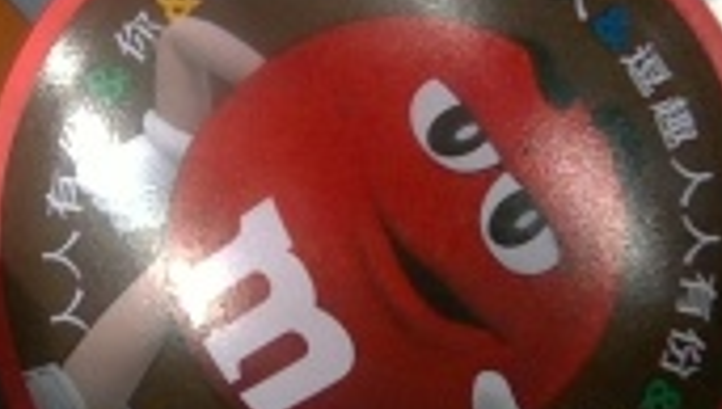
**Question:** Tell me how far it is between the point at (175, 309) and the round candy tin located at (377, 234).
**Answer:** Approximately 1.8 centimetres.

**Question:** distance from the point at (466, 385) to the point at (399, 385)?
**Answer:** Approximately 0.6 centimetres.

**Question:** The round candy tin located at (377, 234): less than 14 centimetres from camera? Answer yes or no.
**Answer:** Yes.

**Question:** the point at (466, 385) further than 6 centimetres from cam
Answer yes or no.
**Answer:** Yes.

**Question:** Based on this photo, what's the distance between the point at (344, 191) and the point at (293, 111)?
**Answer:** Approximately 0.8 centimetres.

